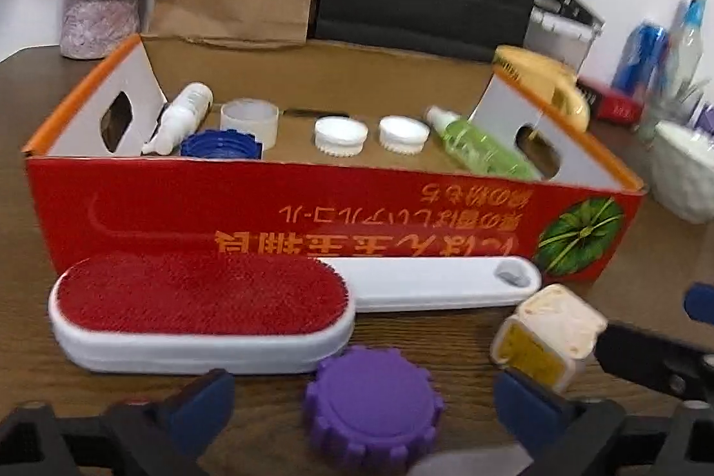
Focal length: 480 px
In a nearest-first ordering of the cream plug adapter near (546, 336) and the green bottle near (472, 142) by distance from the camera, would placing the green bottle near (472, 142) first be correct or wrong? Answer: Wrong.
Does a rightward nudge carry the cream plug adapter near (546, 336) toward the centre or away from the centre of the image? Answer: Away from the centre.
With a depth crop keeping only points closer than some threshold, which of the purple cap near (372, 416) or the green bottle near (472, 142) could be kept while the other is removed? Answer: The purple cap.
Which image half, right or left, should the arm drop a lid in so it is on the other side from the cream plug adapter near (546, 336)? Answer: Left.
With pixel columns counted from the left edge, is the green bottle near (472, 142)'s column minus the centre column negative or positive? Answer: Positive.
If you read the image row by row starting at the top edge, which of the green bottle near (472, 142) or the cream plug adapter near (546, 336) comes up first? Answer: The green bottle.
